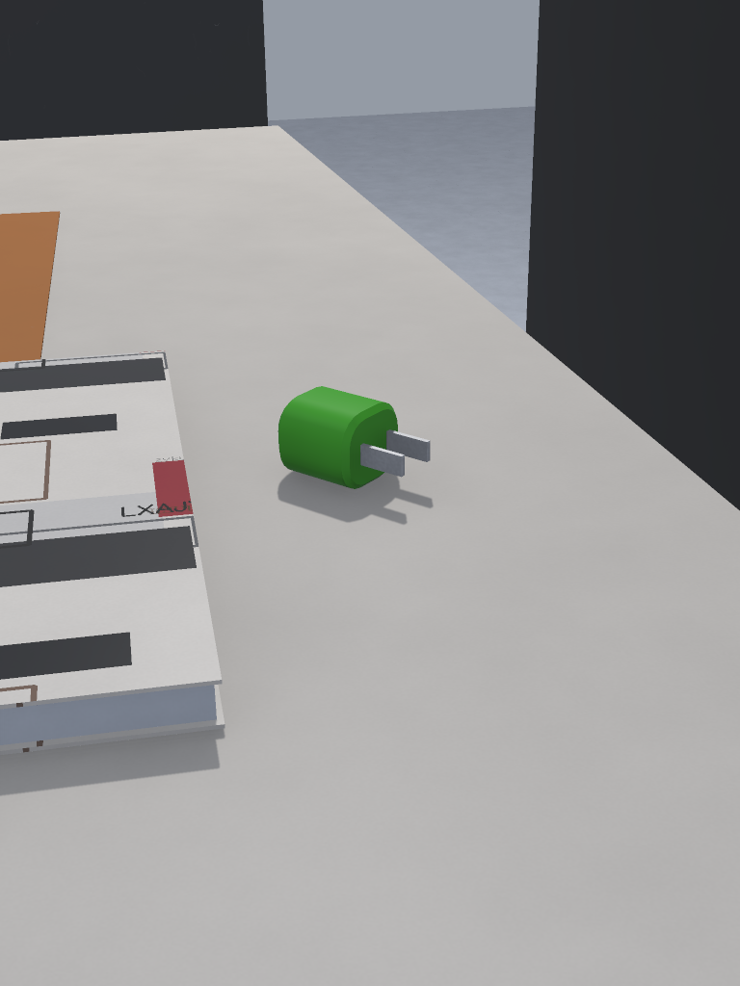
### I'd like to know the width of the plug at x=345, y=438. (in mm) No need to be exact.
Approximately 27 millimetres.

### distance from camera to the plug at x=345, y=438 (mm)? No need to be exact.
The camera is 376 millimetres from the plug at x=345, y=438.

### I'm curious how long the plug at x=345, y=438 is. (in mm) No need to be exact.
close to 45 millimetres

